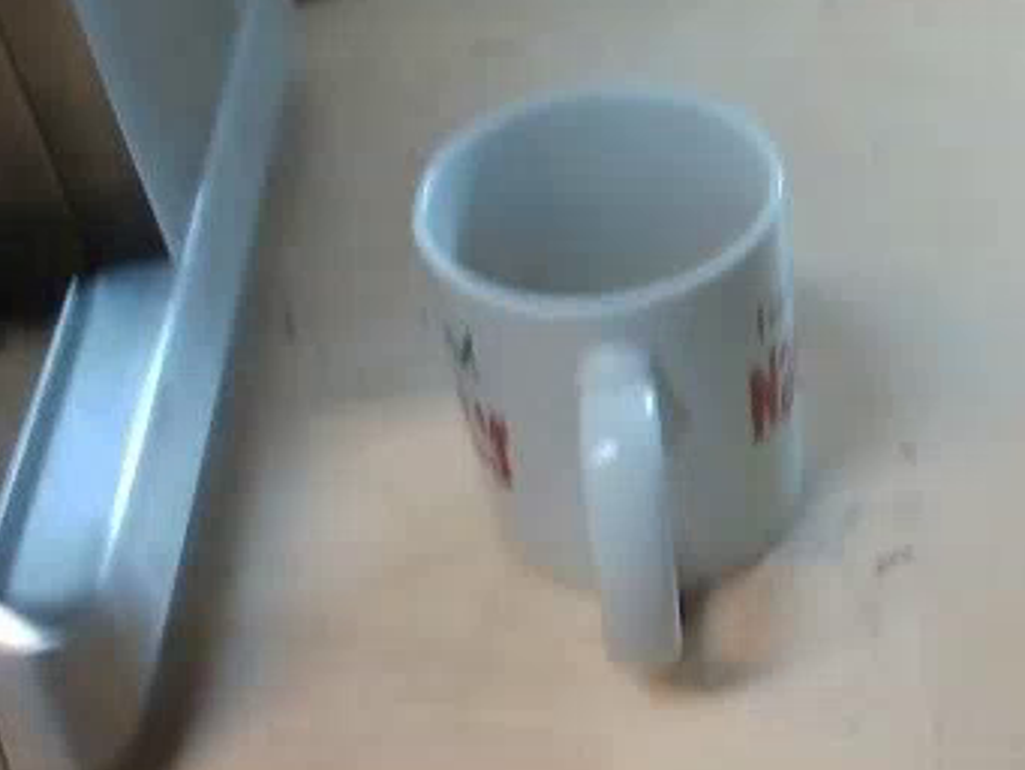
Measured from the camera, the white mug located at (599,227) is 0.45 metres away.
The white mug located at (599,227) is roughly 0.07 metres across.
